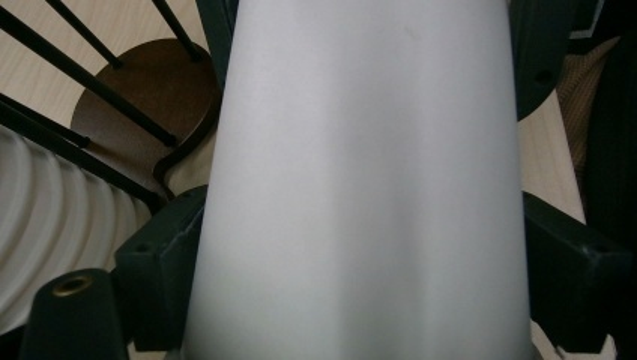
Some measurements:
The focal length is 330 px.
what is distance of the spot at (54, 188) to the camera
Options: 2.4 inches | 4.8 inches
4.8 inches
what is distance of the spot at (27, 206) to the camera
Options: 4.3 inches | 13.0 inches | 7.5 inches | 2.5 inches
4.3 inches
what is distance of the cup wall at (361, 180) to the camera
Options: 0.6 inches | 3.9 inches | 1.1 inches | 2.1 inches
2.1 inches
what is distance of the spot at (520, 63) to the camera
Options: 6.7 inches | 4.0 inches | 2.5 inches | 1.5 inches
2.5 inches
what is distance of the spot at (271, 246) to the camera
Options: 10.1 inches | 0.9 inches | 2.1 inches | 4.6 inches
2.1 inches
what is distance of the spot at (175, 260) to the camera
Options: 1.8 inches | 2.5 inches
2.5 inches
